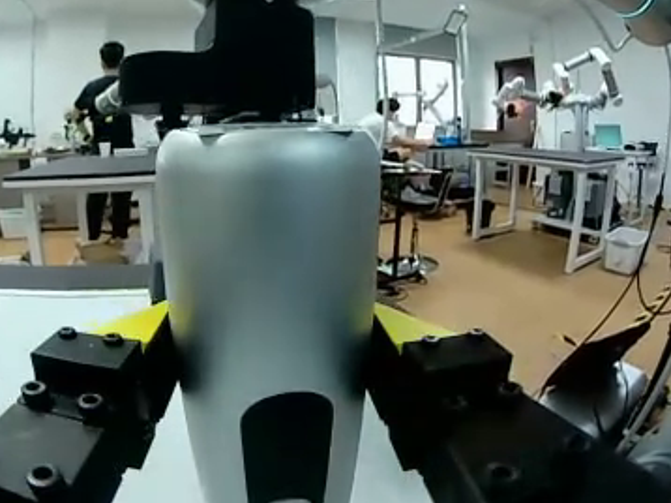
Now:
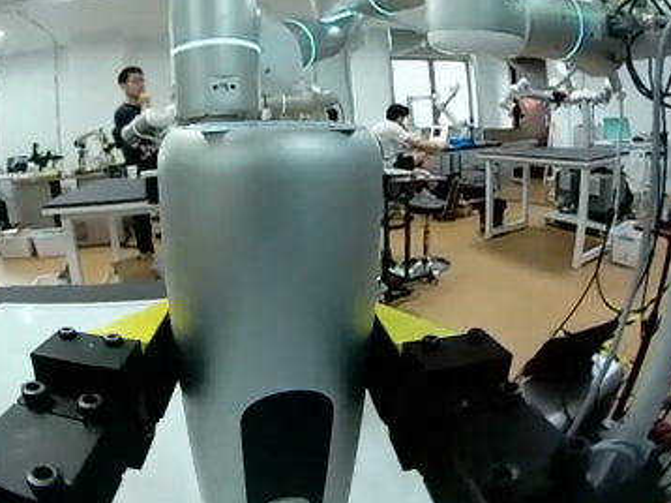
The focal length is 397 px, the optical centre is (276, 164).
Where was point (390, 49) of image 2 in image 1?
[378, 44]
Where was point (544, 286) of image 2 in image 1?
[535, 289]
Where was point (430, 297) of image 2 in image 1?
[418, 297]
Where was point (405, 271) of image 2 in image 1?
[393, 269]
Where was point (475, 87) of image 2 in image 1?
[460, 87]
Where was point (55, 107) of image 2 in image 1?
[30, 84]
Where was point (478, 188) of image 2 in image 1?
[464, 189]
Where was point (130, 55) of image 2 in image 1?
[110, 31]
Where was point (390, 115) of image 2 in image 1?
[380, 109]
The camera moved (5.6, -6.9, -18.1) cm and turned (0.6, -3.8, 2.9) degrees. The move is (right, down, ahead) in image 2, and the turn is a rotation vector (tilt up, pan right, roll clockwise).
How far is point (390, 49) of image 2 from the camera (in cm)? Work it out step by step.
In image 1: (378, 44)
Lens distortion: too large to triangulate
Estimated depth ≈ 534.6 cm
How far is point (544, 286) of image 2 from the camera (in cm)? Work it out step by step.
In image 1: (535, 289)
Lens distortion: too large to triangulate
Estimated depth ≈ 196.5 cm
